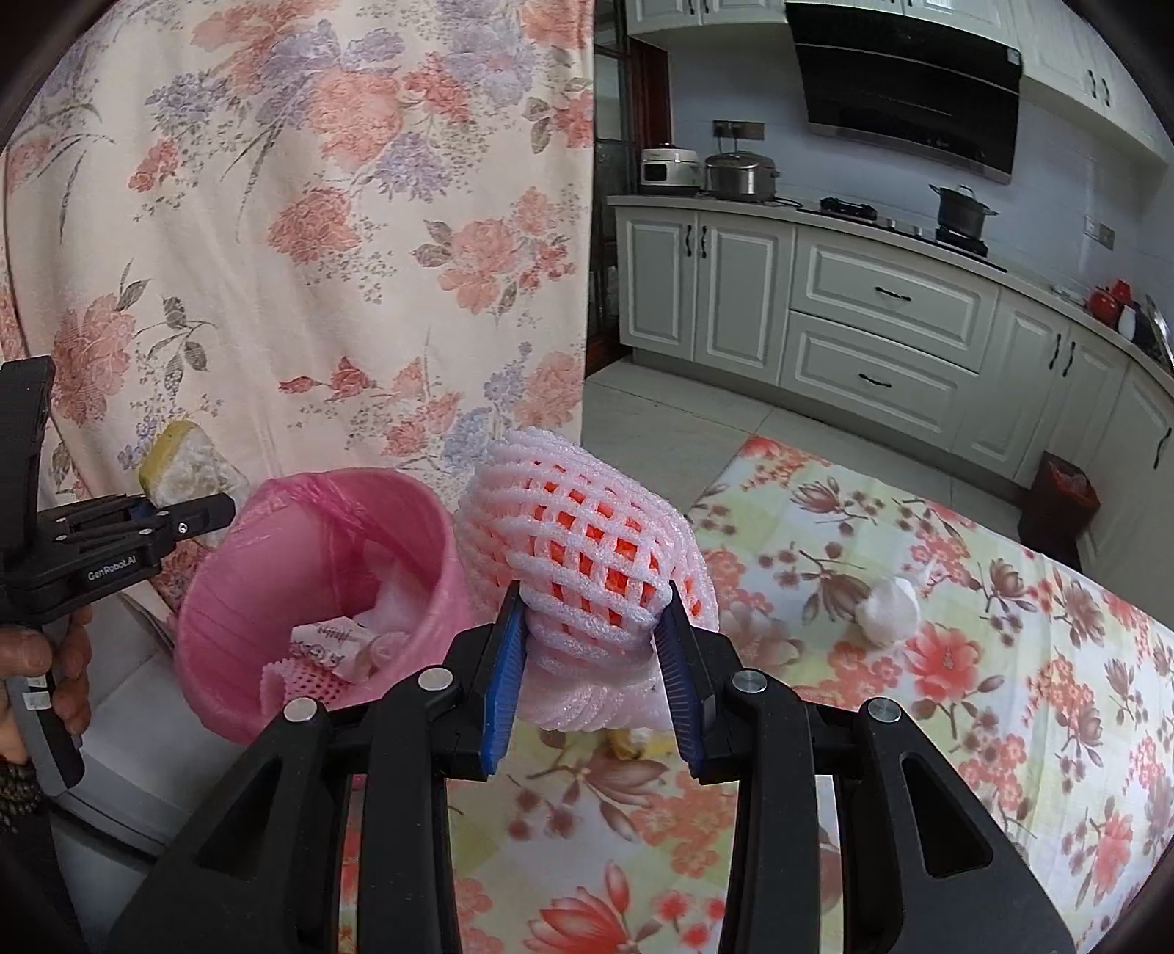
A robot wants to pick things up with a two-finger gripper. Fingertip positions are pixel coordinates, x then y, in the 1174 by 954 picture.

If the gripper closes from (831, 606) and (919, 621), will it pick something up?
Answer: Yes

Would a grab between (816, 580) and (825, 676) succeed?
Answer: No

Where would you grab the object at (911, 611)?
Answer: [[846, 601], [916, 653]]

